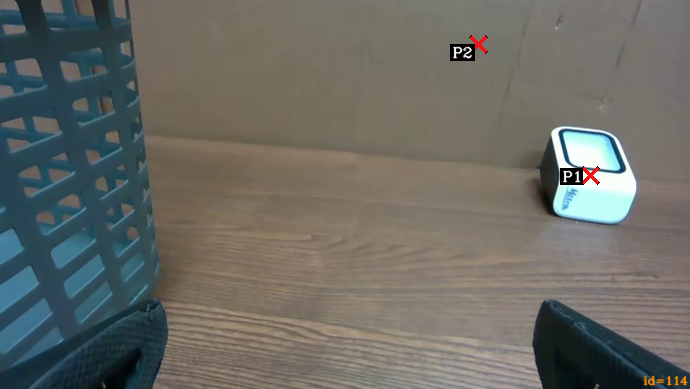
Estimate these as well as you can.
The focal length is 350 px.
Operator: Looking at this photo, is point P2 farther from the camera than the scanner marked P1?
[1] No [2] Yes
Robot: 2
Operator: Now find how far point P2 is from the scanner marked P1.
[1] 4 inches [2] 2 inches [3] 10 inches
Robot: 3
